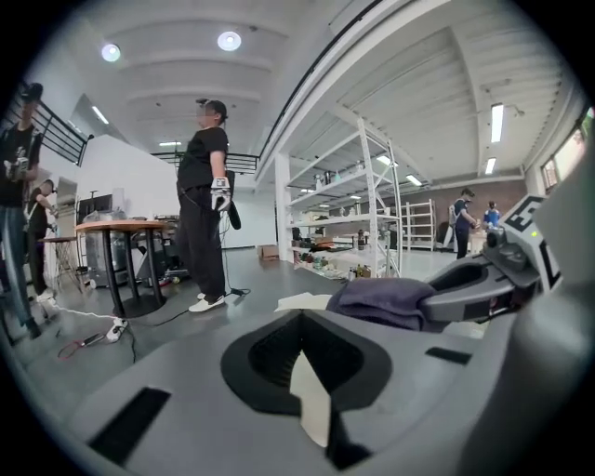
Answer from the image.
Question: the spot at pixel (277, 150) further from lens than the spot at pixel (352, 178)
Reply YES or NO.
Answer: YES

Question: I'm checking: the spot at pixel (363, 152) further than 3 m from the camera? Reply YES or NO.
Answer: NO

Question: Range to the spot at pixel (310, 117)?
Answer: 1.73 m

